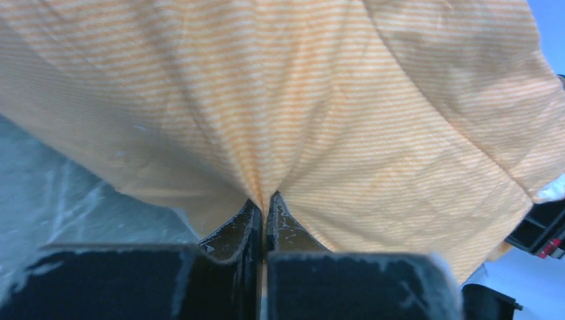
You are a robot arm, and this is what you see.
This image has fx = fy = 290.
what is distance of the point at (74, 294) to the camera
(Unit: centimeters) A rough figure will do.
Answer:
Measured from the camera, the point at (74, 294) is 3 cm away.
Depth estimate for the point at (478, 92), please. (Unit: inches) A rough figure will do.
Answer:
From the viewpoint of this photo, the point at (478, 92) is 6 in away.
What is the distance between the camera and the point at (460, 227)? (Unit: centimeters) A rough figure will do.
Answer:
The camera sees the point at (460, 227) at a depth of 17 cm.
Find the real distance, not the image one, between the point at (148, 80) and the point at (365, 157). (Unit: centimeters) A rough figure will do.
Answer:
From the point at (148, 80) to the point at (365, 157) it is 10 cm.
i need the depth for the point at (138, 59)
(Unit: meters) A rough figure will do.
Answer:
The camera is separated from the point at (138, 59) by 0.11 m.
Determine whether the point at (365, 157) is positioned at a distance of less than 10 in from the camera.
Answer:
yes
